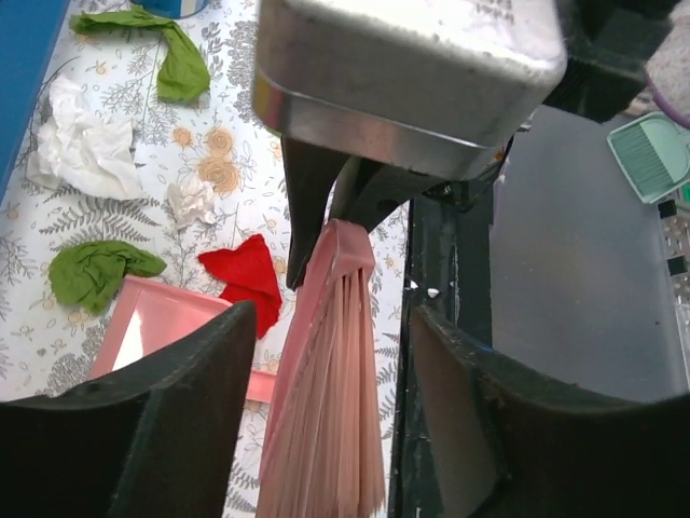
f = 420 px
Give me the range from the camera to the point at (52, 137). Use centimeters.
38.1 cm
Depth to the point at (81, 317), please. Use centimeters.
37.2 cm
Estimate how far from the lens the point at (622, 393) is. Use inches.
23.2 in
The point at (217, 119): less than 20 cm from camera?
no
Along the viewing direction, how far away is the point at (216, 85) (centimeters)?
48.6 cm
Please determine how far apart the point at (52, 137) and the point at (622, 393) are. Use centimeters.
75.7 cm
